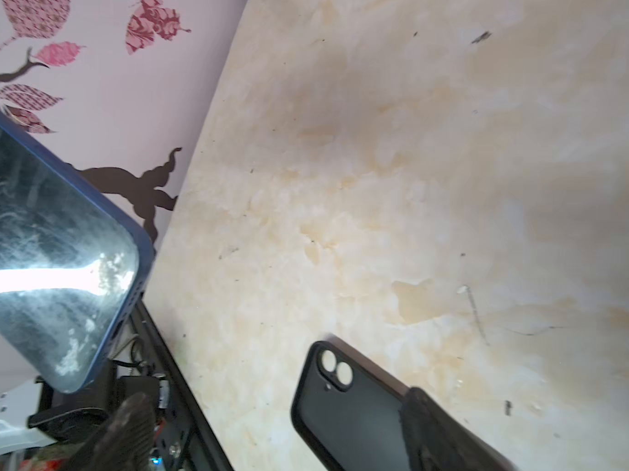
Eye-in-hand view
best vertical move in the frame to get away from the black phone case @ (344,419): up
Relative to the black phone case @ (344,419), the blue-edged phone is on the left in the image.
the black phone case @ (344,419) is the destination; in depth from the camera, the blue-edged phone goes farther
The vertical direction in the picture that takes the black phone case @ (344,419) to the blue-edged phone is up.
